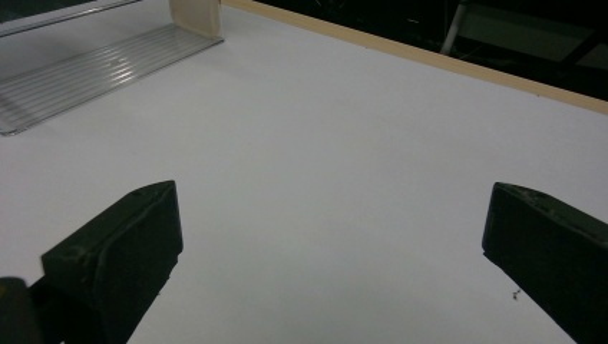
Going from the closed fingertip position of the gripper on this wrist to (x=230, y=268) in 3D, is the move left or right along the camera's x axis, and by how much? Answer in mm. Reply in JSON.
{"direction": "left", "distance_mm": 52}

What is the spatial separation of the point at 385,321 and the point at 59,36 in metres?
0.47

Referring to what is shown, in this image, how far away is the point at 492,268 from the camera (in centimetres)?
19.1

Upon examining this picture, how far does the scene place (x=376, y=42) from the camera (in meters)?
0.47

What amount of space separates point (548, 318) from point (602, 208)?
11.6cm

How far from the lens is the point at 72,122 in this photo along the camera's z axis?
0.27 metres

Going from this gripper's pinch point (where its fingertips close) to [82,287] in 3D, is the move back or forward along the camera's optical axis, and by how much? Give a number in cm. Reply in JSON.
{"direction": "back", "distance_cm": 6.0}

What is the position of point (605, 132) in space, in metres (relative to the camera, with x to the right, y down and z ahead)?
(0.286, -0.037, 0.293)

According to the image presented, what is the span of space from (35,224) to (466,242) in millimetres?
278

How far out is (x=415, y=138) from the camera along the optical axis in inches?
10.87

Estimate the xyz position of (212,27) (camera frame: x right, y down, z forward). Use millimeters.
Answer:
(-113, -179, 387)

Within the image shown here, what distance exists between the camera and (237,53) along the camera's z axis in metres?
0.38

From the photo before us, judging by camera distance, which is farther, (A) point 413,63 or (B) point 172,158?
(A) point 413,63

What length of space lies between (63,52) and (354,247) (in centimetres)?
39.1

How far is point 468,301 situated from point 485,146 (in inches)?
5.94

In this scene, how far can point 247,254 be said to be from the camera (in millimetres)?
190

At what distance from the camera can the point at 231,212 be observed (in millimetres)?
211

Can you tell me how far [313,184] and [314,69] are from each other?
0.18m

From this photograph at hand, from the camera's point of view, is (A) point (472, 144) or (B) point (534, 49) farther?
(B) point (534, 49)

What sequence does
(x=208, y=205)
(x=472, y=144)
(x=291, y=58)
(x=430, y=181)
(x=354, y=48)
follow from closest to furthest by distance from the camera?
(x=208, y=205) < (x=430, y=181) < (x=472, y=144) < (x=291, y=58) < (x=354, y=48)

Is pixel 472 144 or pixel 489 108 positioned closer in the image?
pixel 472 144

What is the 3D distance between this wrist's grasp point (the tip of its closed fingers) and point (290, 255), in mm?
92

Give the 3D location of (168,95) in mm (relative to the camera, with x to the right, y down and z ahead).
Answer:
(-133, -75, 306)

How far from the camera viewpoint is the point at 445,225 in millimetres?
212

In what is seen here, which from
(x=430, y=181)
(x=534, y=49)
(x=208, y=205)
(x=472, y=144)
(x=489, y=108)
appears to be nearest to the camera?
(x=208, y=205)

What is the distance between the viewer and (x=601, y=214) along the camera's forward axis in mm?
224

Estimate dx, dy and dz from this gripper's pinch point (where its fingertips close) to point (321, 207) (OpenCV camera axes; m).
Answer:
(0.004, 0.018, 0.106)
